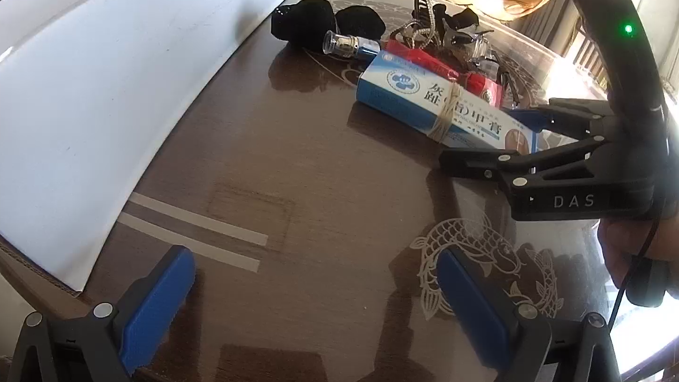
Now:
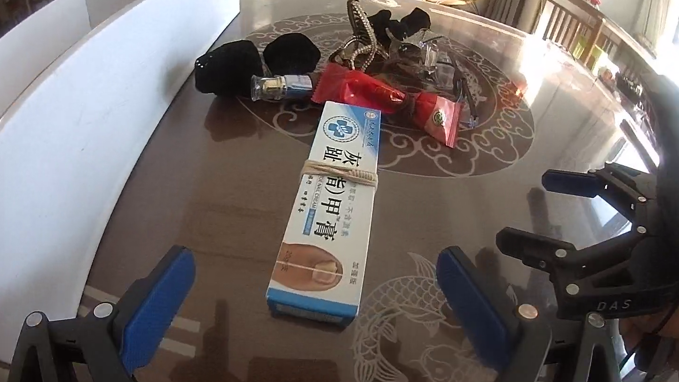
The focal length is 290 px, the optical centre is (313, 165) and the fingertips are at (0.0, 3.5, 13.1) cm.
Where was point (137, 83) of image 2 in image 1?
[220, 12]
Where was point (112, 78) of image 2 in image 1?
out of view
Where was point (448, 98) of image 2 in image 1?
[495, 82]
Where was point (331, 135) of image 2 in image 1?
[394, 85]
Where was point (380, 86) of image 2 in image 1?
[437, 63]
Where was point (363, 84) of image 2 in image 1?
[422, 58]
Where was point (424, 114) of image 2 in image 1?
[474, 91]
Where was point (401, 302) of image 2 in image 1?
[460, 240]
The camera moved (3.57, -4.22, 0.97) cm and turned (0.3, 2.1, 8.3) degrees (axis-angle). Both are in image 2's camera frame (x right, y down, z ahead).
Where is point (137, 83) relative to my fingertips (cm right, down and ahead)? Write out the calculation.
In image 1: (220, 12)
Lens distortion: too large to triangulate
Depth ≈ 18.0 cm
Right of the camera ≈ -13.0 cm
Down from the camera ≈ -6.1 cm
Offset = (right, down, depth) − fingertips = (-13.0, -6.1, 18.0) − (0.0, 3.5, 13.1) = (-13.0, -9.6, 4.9) cm
Between the fingers? no
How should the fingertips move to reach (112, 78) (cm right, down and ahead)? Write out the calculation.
In image 1: out of view, so can't triangulate
Depth ≈ 14.7 cm
Right of the camera ≈ -12.9 cm
Down from the camera ≈ -5.5 cm
Offset = (right, down, depth) − fingertips = (-12.9, -5.5, 14.7) − (0.0, 3.5, 13.1) = (-12.9, -9.0, 1.6) cm
Between the fingers? no
